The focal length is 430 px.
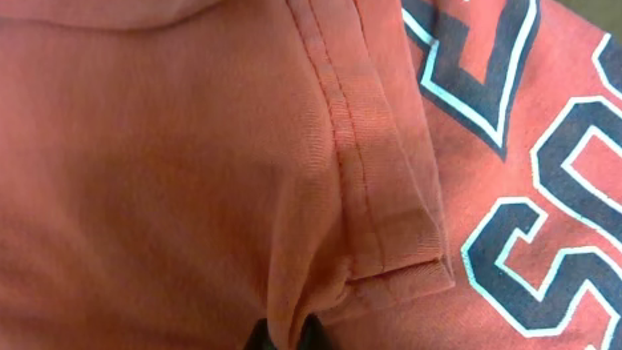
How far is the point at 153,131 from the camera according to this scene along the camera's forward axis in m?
0.11

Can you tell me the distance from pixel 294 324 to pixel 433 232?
40 millimetres

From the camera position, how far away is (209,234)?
103 mm

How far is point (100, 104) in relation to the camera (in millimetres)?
109

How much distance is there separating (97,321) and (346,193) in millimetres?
68

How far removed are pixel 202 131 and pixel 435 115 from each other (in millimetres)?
61

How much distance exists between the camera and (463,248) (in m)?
0.11

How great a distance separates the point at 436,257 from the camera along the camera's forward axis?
0.339 feet

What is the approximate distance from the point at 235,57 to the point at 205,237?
0.149ft

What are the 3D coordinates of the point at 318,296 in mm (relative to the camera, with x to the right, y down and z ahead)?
(2, 27, 96)

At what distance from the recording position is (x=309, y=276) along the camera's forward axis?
9.7 cm

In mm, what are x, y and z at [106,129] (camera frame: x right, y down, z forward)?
(-53, -12, 108)

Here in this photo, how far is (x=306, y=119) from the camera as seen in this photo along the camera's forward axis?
10.4 cm

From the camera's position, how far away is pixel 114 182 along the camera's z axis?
0.11 metres

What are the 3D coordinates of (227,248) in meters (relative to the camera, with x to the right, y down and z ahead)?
(-0.020, 0.017, 0.101)

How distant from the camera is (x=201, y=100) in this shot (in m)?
0.11

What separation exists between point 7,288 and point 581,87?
0.522ft

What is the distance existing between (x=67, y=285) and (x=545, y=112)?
132 mm
